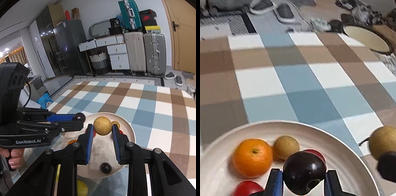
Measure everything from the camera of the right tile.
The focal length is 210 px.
In this image, is the glossy dark purple plum @ (305, 172) narrower than 1.3 centimeters?
no
Please compute the straight-line distance between the glossy dark purple plum @ (305, 172) and the round cream ceramic plate @ (361, 179). Round it.
13 centimeters
Please report the distance between the lens and the glossy dark purple plum @ (305, 172). Round it.
12 centimeters
